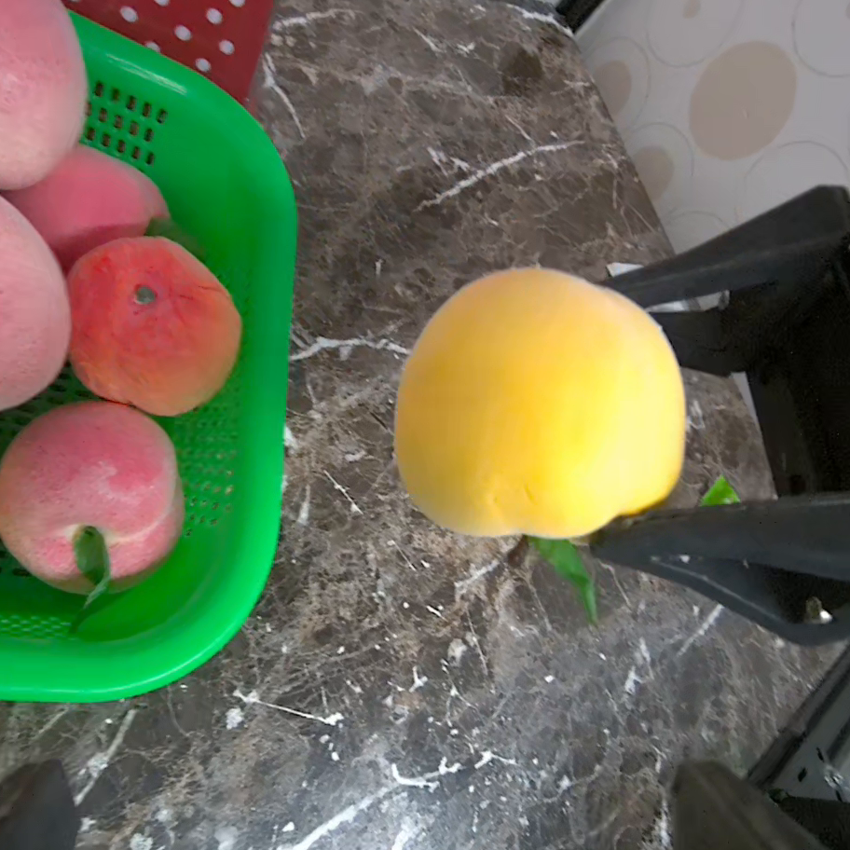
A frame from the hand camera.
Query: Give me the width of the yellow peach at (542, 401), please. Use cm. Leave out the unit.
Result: 7.4
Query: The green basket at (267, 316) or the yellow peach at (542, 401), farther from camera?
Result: green basket
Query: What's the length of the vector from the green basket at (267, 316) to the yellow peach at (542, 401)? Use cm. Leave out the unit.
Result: 17.0
